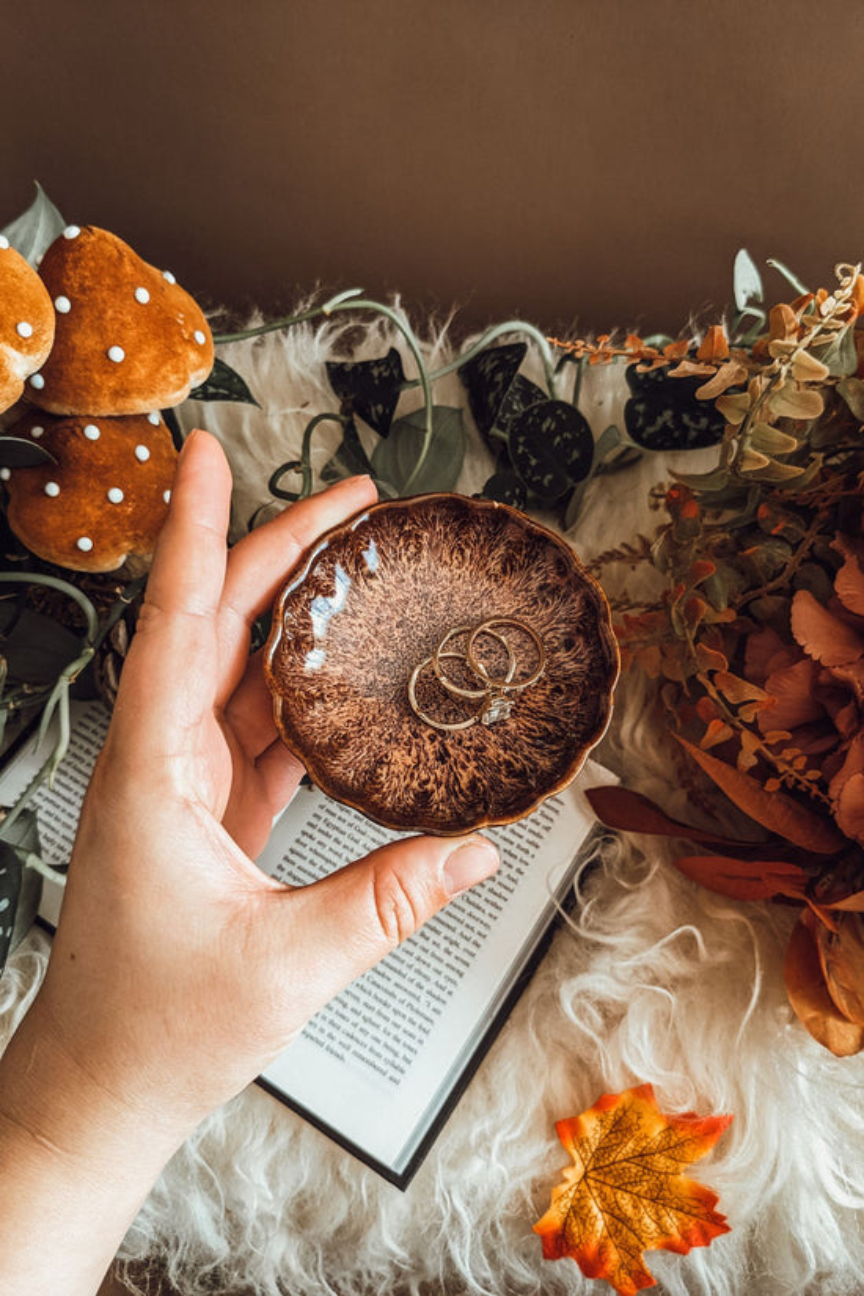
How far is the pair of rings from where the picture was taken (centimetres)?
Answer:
Roughly 39.0 cm
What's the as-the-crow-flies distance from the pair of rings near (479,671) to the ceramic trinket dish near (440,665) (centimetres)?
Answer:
Roughly 1.2 cm
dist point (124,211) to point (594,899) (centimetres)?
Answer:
Roughly 28.9 cm
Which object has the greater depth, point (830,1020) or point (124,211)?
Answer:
Point (124,211)
